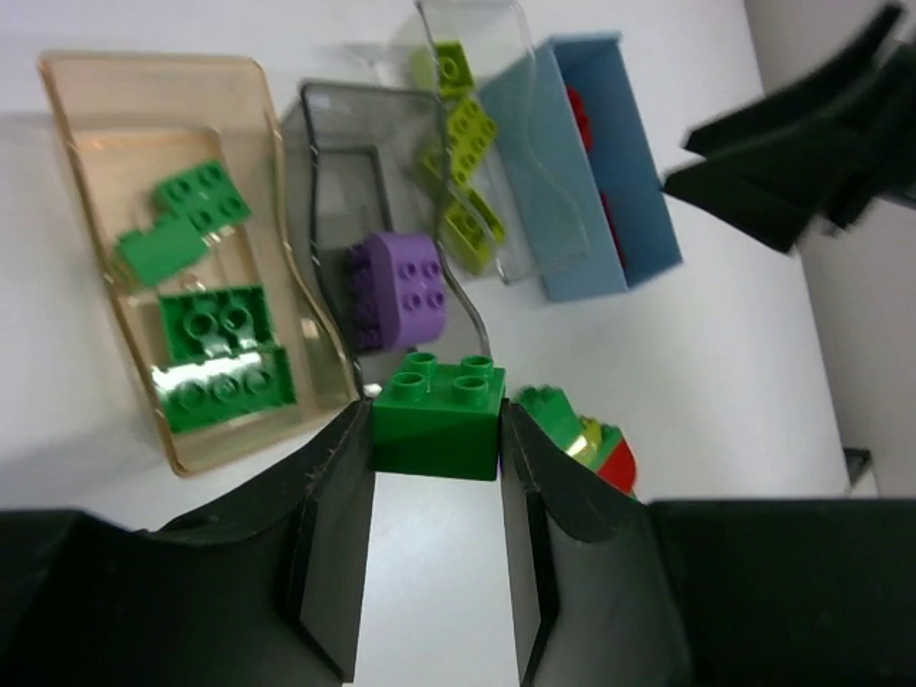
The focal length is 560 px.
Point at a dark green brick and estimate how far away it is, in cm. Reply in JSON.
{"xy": [437, 401], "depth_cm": 14.0}
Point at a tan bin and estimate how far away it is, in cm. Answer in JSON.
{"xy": [108, 158], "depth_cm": 25.8}
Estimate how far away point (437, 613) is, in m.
0.344
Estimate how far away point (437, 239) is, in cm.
31.8
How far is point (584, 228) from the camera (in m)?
0.364
